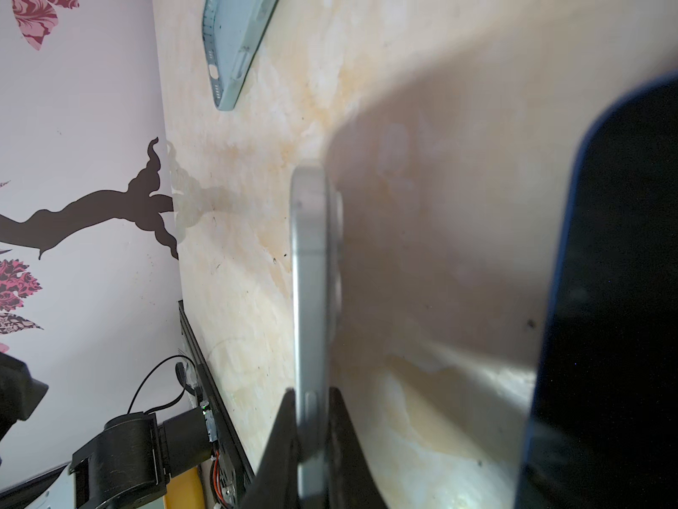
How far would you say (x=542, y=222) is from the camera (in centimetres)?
6.6

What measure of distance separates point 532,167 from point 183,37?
0.371 metres

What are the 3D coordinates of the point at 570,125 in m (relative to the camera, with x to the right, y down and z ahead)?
(0.045, -0.024, 0.060)

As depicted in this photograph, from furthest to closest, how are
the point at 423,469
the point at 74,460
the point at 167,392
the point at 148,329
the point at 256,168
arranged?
1. the point at 167,392
2. the point at 148,329
3. the point at 74,460
4. the point at 256,168
5. the point at 423,469

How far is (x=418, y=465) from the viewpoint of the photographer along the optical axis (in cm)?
10.5

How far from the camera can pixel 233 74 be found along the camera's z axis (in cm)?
17.9

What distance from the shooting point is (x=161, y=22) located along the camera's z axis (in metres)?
0.376

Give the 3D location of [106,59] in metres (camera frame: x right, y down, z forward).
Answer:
(-0.409, -0.320, 0.453)

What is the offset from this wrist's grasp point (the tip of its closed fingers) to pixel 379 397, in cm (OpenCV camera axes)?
(2.4, 0.5, 2.0)

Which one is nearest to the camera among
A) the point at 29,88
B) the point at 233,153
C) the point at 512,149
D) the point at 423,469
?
the point at 512,149

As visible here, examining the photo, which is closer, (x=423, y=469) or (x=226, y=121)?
(x=423, y=469)

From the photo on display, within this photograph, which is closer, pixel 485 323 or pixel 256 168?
pixel 485 323

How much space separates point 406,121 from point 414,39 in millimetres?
20

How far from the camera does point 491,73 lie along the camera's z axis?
0.068m

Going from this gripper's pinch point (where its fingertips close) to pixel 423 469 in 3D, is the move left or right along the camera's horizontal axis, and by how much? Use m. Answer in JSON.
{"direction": "right", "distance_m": 0.037}

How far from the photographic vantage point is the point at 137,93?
491 mm

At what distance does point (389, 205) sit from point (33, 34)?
653mm

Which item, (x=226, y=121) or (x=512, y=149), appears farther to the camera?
(x=226, y=121)

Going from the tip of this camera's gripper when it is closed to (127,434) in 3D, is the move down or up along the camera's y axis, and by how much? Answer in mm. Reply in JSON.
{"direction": "down", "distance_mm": 149}

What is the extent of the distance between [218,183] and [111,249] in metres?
0.437

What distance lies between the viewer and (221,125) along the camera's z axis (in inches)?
8.92

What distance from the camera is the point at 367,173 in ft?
0.341

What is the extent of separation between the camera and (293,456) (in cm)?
6.8

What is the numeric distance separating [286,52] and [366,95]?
0.065 meters

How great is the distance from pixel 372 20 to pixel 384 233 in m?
0.065

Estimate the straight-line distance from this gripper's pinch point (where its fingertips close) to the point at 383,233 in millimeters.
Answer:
60

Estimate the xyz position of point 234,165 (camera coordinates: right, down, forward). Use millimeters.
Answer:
(-84, -66, 216)
